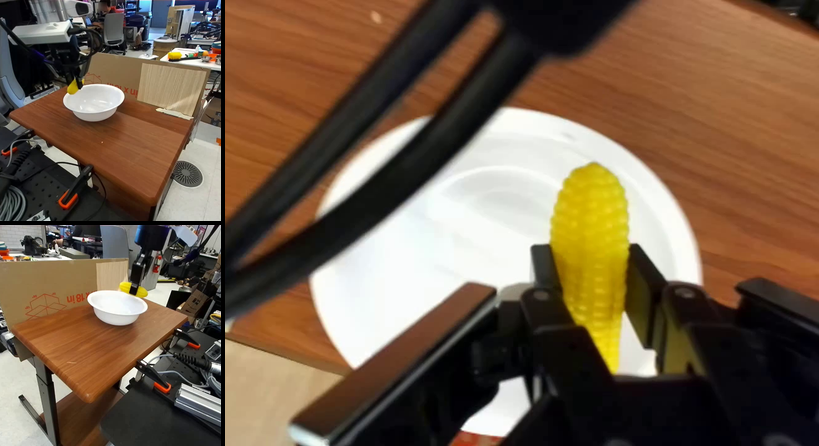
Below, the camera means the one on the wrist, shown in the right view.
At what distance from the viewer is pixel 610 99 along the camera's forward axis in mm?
282

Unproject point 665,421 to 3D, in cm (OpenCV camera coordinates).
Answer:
(2.7, 3.7, 8.5)

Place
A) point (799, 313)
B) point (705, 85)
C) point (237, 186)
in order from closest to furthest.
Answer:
1. point (799, 313)
2. point (705, 85)
3. point (237, 186)

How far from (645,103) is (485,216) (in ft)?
0.411

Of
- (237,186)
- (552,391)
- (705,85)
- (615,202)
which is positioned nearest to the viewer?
(552,391)

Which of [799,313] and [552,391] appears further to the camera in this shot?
[799,313]

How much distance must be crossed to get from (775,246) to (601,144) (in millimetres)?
176

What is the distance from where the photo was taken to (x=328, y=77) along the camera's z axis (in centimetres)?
28.2

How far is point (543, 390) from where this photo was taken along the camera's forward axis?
0.096 metres

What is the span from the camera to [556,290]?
131mm

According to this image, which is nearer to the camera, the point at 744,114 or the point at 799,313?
the point at 799,313

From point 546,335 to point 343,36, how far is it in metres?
0.246

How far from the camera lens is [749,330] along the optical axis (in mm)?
118

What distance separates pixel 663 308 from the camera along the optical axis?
0.129m

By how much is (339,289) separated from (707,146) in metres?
0.239

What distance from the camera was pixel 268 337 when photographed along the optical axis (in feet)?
1.225

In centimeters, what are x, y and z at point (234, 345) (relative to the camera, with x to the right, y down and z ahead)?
(-23.8, 10.1, 37.2)

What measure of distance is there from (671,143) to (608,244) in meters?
0.157

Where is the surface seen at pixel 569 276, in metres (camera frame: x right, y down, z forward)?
(0.017, 0.019, 0.161)

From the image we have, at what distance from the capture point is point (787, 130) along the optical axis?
0.932 feet

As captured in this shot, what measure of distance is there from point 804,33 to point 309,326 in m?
0.397

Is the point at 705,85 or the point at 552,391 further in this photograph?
the point at 705,85

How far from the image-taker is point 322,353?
37.5 cm
